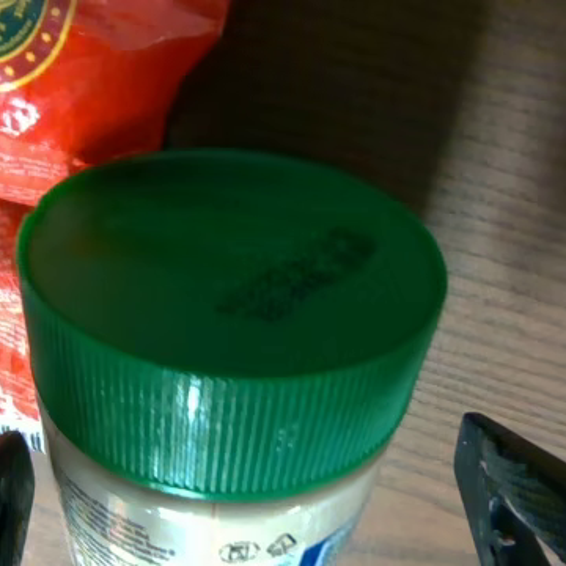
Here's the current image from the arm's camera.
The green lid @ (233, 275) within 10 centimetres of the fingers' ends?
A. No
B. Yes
B
